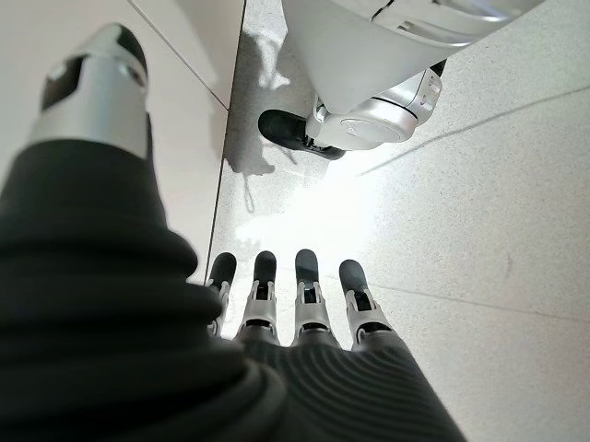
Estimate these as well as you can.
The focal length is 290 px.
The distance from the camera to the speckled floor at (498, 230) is 641 millimeters.
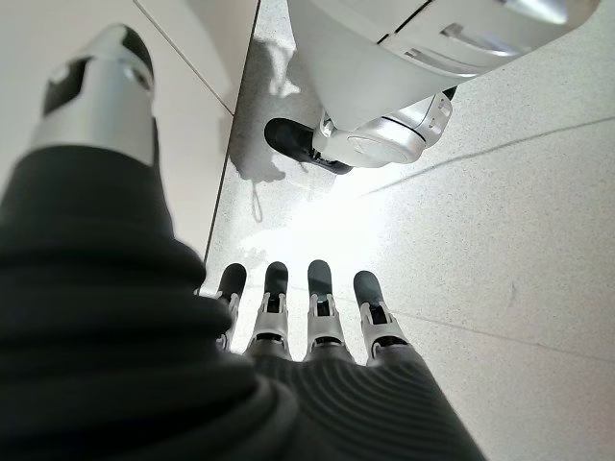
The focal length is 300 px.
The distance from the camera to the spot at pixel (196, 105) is 370 millimeters.
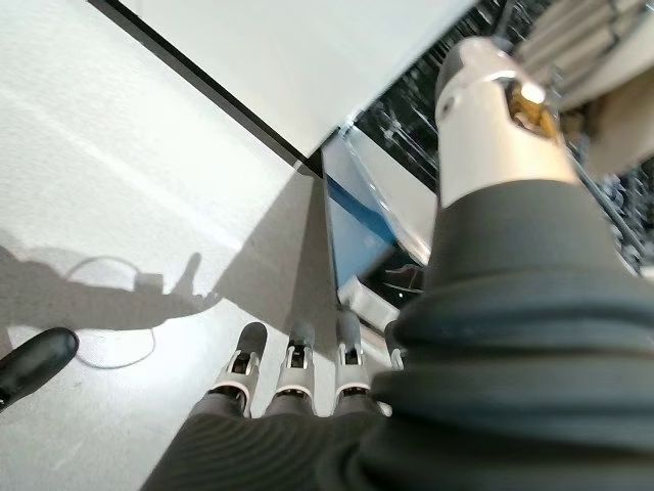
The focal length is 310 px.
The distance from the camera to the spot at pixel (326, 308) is 756 millimeters.
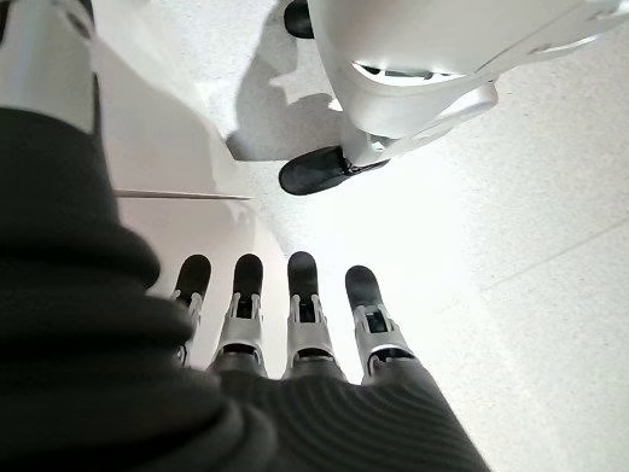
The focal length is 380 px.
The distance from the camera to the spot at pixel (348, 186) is 646 millimeters.
